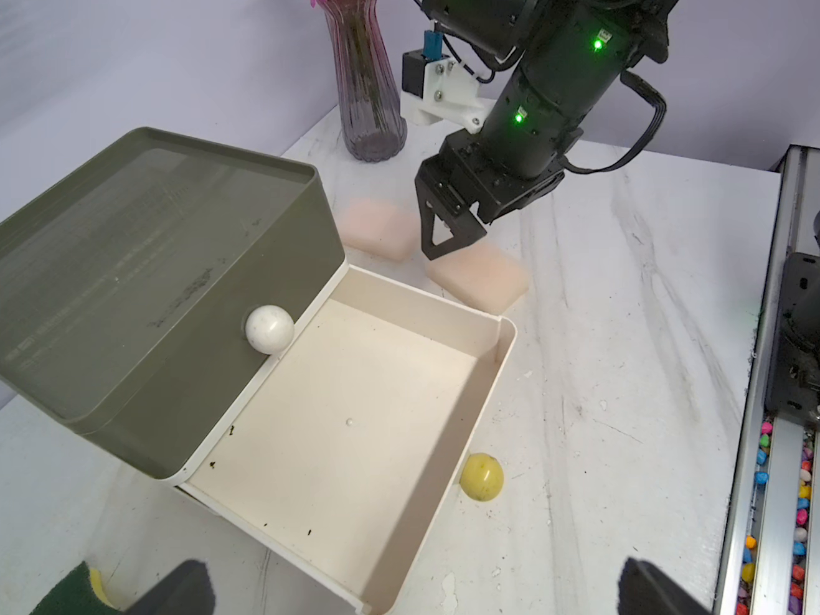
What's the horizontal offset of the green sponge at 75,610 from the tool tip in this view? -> From here, 27.4 centimetres left.
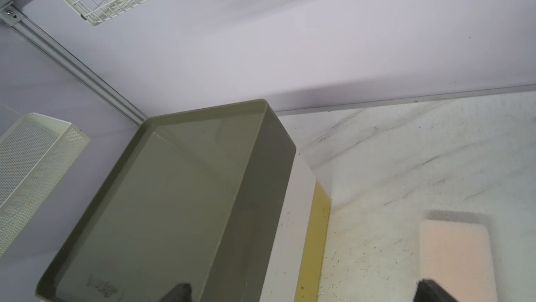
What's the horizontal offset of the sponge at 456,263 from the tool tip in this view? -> From here, 17.4 centimetres right.
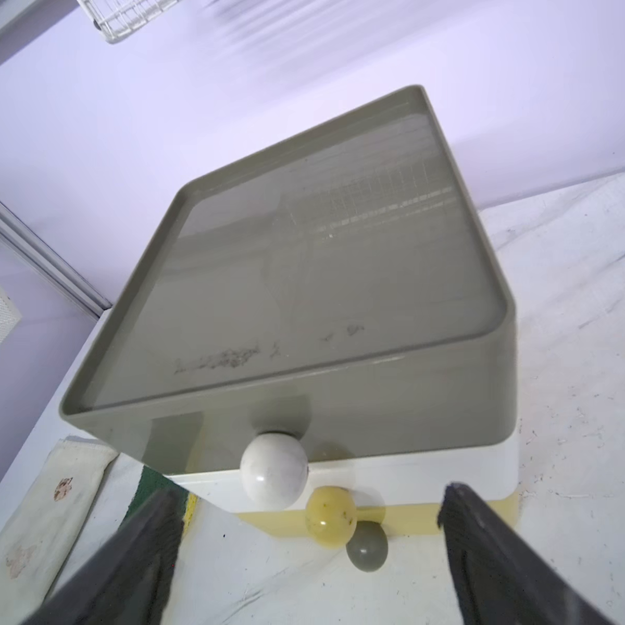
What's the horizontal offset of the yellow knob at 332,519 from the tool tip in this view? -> From here, 1.2 centimetres right.
